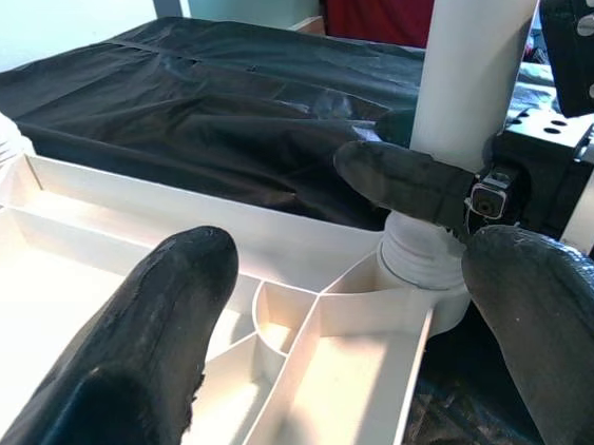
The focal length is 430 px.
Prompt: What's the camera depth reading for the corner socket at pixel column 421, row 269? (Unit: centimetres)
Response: The corner socket at pixel column 421, row 269 has a depth from the camera of 18.4 cm.

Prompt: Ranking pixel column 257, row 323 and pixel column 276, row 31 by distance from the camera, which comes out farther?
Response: Given pixel column 257, row 323 and pixel column 276, row 31, the farther one from the lens is pixel column 276, row 31.

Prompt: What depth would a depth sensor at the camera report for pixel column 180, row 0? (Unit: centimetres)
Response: Relative to the camera, pixel column 180, row 0 sits at a depth of 73.8 cm.

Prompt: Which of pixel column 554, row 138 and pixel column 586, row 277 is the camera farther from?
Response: Of pixel column 554, row 138 and pixel column 586, row 277, the more distant from the viewpoint is pixel column 554, row 138.

